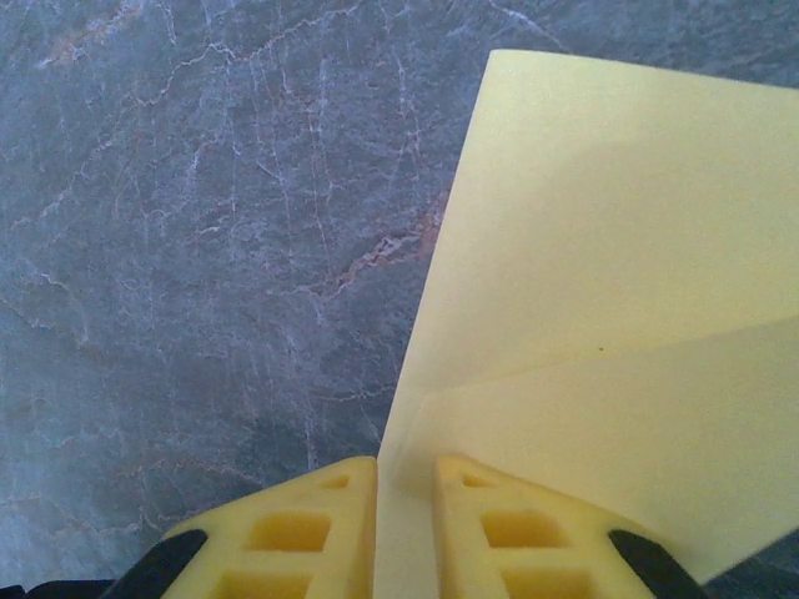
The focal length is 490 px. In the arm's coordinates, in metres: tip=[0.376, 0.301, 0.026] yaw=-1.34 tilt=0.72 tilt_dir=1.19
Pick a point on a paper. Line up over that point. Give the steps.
Paper: pixel (603, 350)
Where the gripper would land: (420, 470)
Offset right in the image ≈ 0.034 m
Offset up in the image ≈ 0.027 m
Image right, in the arm's axes = (cos(yaw), sin(yaw)) = (cos(-1.34), sin(-1.34)) = (0.229, -0.973)
Image up, in the arm's axes = (-sin(yaw), cos(yaw)) = (0.973, 0.229)
Move = offset right × image right + offset up × image up = 0.034 × (0.229, -0.973) + 0.027 × (0.973, 0.229) = (0.034, -0.027) m
Target = tip + move = (0.376, 0.301) + (0.034, -0.027) = (0.410, 0.274) m
Distance to move = √(0.034² + (-0.027)²) = 0.043 m
Lined up before moving (within 0.02 m)? 0.043 ≥ 0.02, so no
